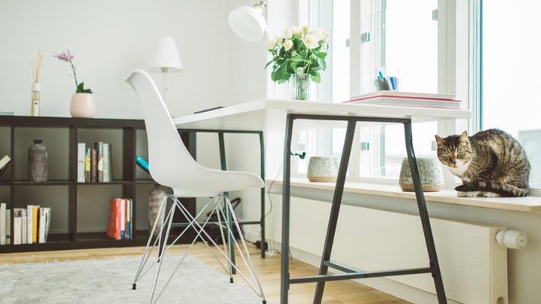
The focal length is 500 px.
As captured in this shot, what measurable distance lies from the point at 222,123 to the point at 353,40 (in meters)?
1.09

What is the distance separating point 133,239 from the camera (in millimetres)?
3455

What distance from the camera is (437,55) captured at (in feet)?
7.33

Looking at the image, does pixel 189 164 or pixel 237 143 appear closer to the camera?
pixel 189 164

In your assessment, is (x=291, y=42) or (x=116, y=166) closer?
(x=291, y=42)

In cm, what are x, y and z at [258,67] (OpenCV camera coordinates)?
(-9, -62, 363)

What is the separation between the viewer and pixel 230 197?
394 cm

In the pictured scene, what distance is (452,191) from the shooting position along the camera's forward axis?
2.01 m

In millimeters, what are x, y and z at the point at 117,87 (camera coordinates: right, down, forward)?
(-1199, -504, 3889)

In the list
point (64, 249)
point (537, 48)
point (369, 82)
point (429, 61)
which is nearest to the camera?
point (537, 48)

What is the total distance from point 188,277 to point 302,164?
127 centimetres

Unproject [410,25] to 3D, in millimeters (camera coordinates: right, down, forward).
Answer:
(692, -620, 2457)

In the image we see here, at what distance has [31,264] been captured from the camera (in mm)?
2782

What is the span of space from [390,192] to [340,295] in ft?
1.78

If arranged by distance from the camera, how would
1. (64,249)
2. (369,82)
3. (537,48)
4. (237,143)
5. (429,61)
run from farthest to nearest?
1. (237,143)
2. (64,249)
3. (369,82)
4. (429,61)
5. (537,48)

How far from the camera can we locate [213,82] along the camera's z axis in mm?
4211

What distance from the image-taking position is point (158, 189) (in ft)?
11.6

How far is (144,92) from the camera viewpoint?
1905mm

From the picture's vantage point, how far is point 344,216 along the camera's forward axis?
2.40 metres

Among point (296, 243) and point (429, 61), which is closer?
point (429, 61)

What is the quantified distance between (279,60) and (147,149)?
2.13 meters

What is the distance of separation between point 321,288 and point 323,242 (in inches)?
26.5

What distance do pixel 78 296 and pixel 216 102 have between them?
2.36m
